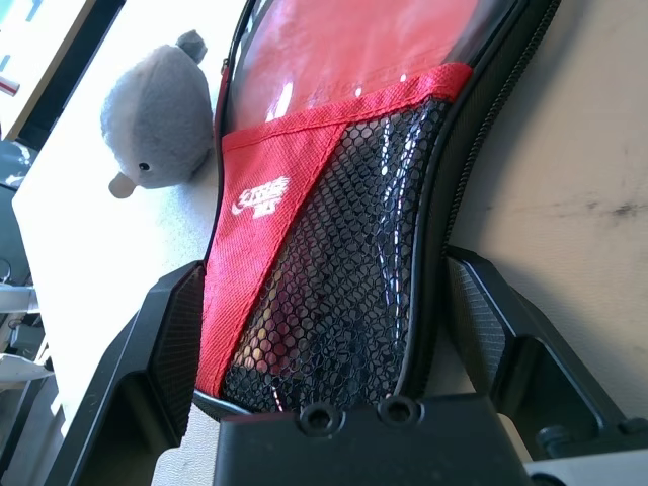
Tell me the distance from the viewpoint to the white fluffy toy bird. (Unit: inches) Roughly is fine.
8 in
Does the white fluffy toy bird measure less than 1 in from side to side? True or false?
false
